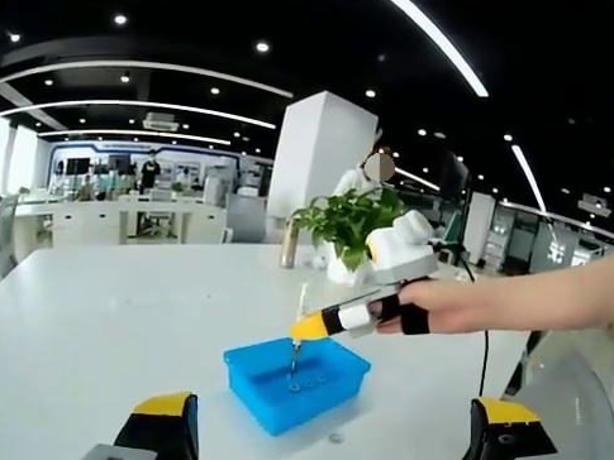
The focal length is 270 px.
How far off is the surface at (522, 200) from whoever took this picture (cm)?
428.1
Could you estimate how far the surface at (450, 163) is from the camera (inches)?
68.2
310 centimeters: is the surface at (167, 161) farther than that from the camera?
yes
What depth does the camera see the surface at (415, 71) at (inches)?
92.8
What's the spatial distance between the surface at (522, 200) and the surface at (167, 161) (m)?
7.447
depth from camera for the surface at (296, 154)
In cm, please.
344.5
